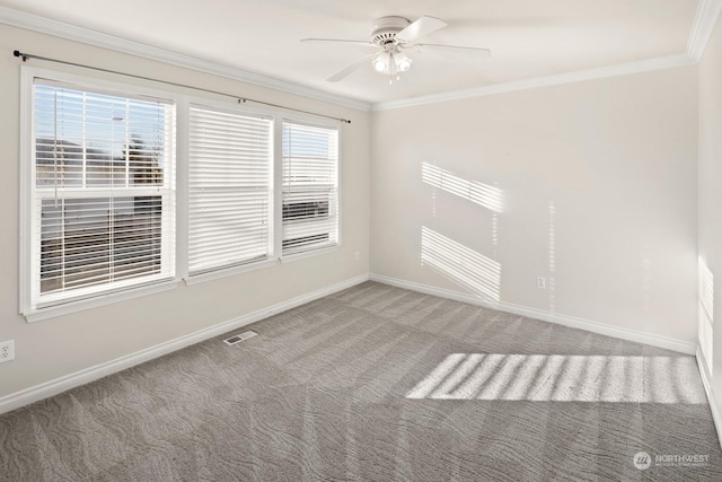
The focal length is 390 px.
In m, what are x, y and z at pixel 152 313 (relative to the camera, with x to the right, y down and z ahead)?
(-1.73, 0.60, 3.23)

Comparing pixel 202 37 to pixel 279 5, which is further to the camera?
pixel 202 37

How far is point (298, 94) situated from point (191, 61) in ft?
4.14

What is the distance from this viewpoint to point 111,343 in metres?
2.97

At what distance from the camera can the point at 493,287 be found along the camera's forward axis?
4.45 metres

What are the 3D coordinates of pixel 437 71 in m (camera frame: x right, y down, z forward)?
(0.72, -1.61, 3.69)

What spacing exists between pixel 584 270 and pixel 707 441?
1862mm

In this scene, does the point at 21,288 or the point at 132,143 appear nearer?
the point at 21,288

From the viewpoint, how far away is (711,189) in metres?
2.61

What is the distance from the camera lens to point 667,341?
135 inches

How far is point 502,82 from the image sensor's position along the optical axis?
13.5ft

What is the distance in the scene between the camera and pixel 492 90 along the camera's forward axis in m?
4.23

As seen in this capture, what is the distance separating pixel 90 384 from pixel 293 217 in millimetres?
2438

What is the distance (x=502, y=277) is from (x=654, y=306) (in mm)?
1384

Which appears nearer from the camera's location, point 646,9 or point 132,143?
point 646,9

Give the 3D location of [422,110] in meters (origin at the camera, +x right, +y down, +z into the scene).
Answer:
(0.77, -1.65, 4.88)

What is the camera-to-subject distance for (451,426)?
2.34 metres

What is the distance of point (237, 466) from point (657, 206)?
12.5 feet

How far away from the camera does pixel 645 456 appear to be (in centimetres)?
207

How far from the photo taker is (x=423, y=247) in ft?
16.6

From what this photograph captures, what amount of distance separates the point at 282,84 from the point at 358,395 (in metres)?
3.17
